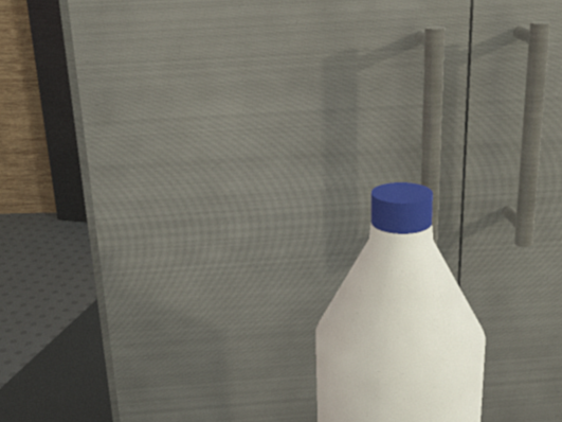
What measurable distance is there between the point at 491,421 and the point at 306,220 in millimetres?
210

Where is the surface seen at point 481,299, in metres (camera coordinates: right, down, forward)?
(0.135, 0.060, 0.539)

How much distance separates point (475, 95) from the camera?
19.17 inches

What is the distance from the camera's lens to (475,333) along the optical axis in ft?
1.318

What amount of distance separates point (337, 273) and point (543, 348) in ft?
0.525

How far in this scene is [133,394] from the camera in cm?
54.3

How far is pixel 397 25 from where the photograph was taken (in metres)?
0.468

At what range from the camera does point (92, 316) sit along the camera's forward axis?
0.937 m

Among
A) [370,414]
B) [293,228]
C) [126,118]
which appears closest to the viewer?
[370,414]

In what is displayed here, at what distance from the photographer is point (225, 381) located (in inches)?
21.46

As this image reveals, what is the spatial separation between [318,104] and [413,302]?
15.1 centimetres

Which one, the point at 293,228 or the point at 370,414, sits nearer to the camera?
the point at 370,414

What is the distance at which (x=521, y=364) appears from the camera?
22.05 inches

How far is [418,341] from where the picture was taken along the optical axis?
382 millimetres

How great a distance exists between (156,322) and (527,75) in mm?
278

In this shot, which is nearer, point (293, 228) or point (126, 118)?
point (126, 118)

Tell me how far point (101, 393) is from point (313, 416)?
1.000ft

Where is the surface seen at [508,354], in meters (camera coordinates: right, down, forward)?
(0.158, 0.100, 0.556)

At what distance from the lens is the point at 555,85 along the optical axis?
489mm

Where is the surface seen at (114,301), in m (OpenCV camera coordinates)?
(-0.107, 0.058, 0.517)

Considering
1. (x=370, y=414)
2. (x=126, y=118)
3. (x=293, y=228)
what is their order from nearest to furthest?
(x=370, y=414) < (x=126, y=118) < (x=293, y=228)

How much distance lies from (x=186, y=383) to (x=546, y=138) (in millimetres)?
285
